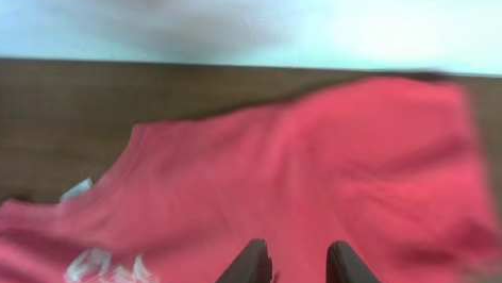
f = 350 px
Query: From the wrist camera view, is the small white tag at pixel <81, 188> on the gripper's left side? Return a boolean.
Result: true
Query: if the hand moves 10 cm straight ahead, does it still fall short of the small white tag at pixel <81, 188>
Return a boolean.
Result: true
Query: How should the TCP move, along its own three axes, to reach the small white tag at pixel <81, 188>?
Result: 22.6 cm to the left, 13.2 cm down, 22.6 cm forward
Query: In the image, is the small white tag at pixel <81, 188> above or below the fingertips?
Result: above
